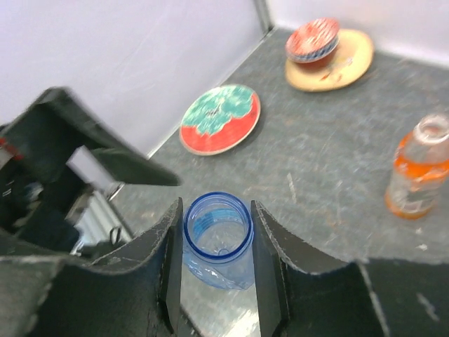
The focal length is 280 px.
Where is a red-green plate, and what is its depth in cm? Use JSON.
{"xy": [223, 116], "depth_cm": 71.1}
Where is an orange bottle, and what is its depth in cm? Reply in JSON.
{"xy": [421, 158], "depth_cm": 30.7}
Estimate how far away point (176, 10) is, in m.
0.680
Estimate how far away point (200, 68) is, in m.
0.808
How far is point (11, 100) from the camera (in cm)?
55.5
